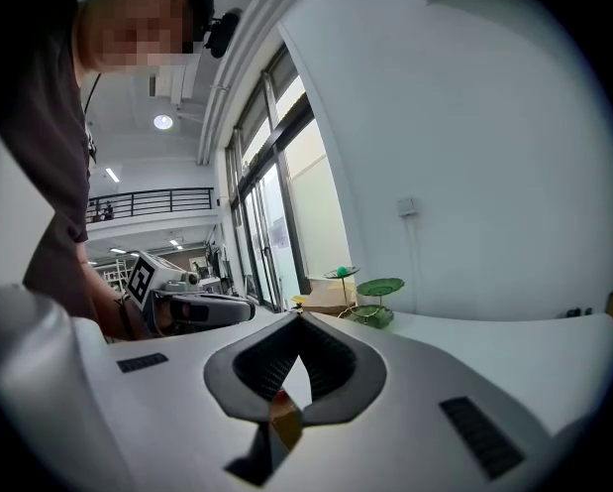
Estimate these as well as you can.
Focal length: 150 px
Checking: how far is the stand located at [369, 310] from my camera right now, in centimeters? Format: JSON Answer: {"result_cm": 67}
Does pixel [409, 210] sit beyond the 27 centimeters mark from the camera? Format: JSON Answer: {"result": true}
how far between the stand located at [369, 310] and pixel [258, 163]
Measure in centimeters. Format: JSON Answer: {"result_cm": 248}
Where along the depth axis is pixel [237, 171], counting from the camera, in centimeters? Format: JSON Answer: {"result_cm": 329}
how far is pixel [186, 174] from pixel [242, 217] in real life
Measure in centimeters. Format: JSON Answer: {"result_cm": 336}
How far away does pixel [186, 174] sit from the point where this was shot, in centimeters? Format: JSON Answer: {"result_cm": 398}
How far does pixel [417, 141] lie from the point of view of this shot, in centimeters? Format: JSON Answer: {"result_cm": 51}
